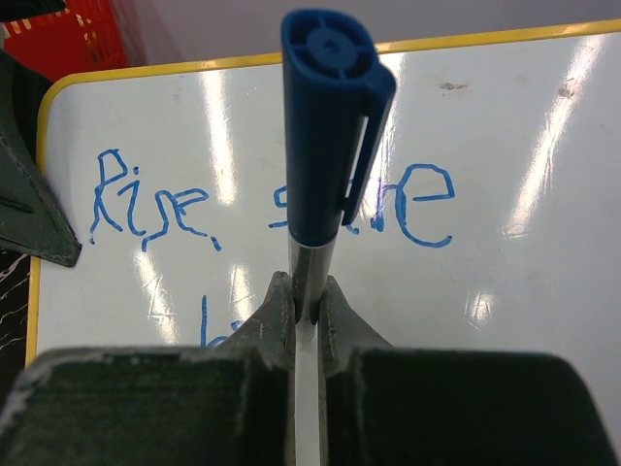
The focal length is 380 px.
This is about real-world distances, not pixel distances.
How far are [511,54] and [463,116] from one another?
38 millimetres

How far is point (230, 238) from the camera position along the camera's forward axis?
0.201 metres

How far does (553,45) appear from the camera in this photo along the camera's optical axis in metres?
0.177

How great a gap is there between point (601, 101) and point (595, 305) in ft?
0.297

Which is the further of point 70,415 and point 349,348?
point 349,348

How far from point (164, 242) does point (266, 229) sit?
0.058 metres

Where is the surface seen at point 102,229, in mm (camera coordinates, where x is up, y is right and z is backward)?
(4, -122, -217)

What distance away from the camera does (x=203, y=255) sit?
203mm

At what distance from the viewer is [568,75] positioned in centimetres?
17.2

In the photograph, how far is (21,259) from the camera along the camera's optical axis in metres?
0.428

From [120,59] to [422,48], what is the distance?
556 mm

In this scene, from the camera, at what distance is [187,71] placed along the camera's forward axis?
0.703ft

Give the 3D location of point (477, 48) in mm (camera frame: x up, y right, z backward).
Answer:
(92, 80, -184)

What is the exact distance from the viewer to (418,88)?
18.5cm

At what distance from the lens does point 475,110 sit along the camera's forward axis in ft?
0.584

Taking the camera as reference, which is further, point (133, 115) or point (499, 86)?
point (133, 115)

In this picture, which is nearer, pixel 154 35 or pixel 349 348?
pixel 349 348

